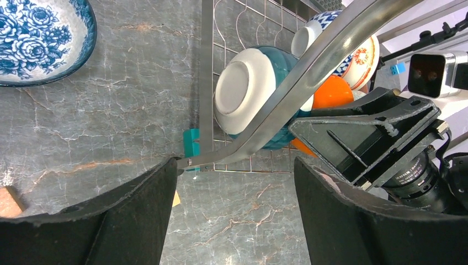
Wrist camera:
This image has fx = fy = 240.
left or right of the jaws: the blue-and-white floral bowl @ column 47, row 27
It's left for the blue-and-white floral bowl @ column 47, row 27.
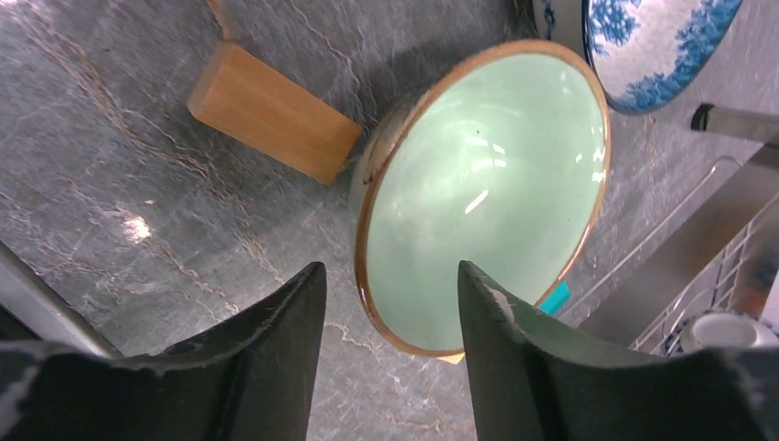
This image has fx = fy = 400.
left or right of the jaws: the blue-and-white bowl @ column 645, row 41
It's right for the blue-and-white bowl @ column 645, row 41.
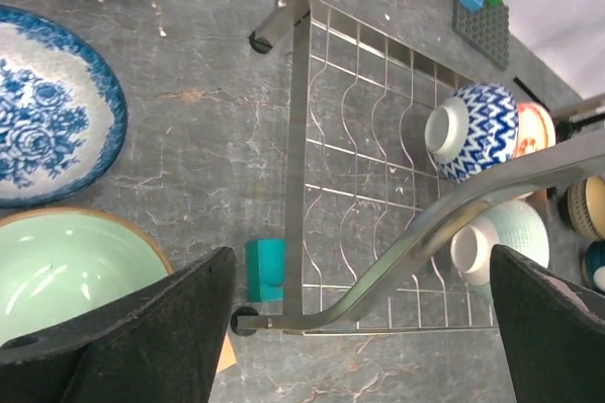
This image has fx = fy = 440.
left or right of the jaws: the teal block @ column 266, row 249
It's left for the teal block @ column 266, row 249.
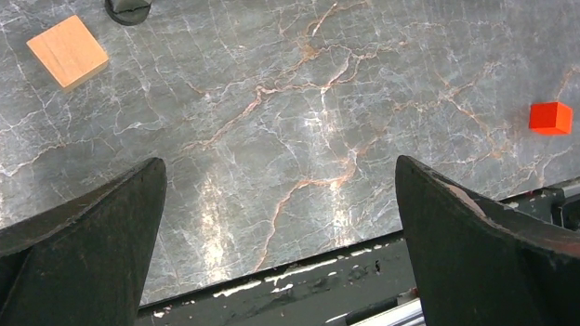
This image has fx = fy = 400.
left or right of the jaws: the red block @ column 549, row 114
It's right for the red block @ column 549, row 114.
